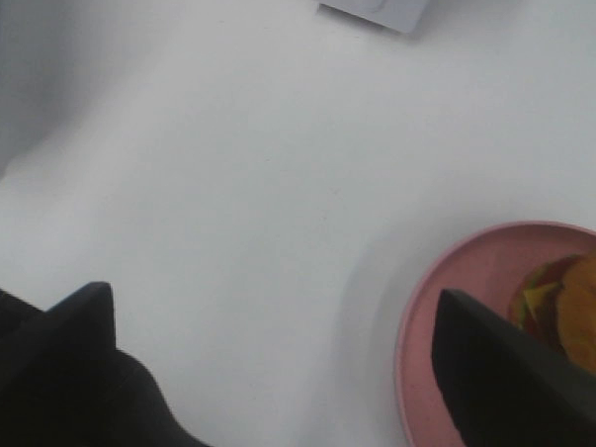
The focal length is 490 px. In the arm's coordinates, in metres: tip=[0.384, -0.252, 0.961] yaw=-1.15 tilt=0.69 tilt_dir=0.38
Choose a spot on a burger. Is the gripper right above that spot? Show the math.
Burger: pixel (568, 305)
Going straight down, the gripper lands at: (269, 361)
Offset right in the image ≈ 0.151 m
Offset up in the image ≈ 0.028 m
Image right, in the arm's axes = (cos(yaw), sin(yaw)) = (cos(-1.15), sin(-1.15)) = (0.408, -0.913)
Image up, in the arm's axes = (-sin(yaw), cos(yaw)) = (0.913, 0.408)
Move = offset right × image right + offset up × image up = 0.151 × (0.408, -0.913) + 0.028 × (0.913, 0.408) = (0.087, -0.126) m
Target = tip + move = (0.384, -0.252) + (0.087, -0.126) = (0.471, -0.378) m
Length of the move = √(0.087² + (-0.126)²) = 0.153 m
Lined up (within 0.02 m)? 0.153 ≥ 0.02, so no
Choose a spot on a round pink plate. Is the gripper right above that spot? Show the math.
Round pink plate: pixel (487, 267)
Going straight down, the gripper lands at: (269, 361)
Offset right in the image ≈ 0.139 m
Offset up in the image ≈ 0.057 m
Image right, in the arm's axes = (cos(yaw), sin(yaw)) = (cos(-1.15), sin(-1.15)) = (0.408, -0.913)
Image up, in the arm's axes = (-sin(yaw), cos(yaw)) = (0.913, 0.408)
Move = offset right × image right + offset up × image up = 0.139 × (0.408, -0.913) + 0.057 × (0.913, 0.408) = (0.109, -0.104) m
Target = tip + move = (0.384, -0.252) + (0.109, -0.104) = (0.493, -0.356) m
Length of the move = √(0.109² + (-0.104)²) = 0.151 m
Lined up (within 0.02 m)? 0.151 ≥ 0.02, so no
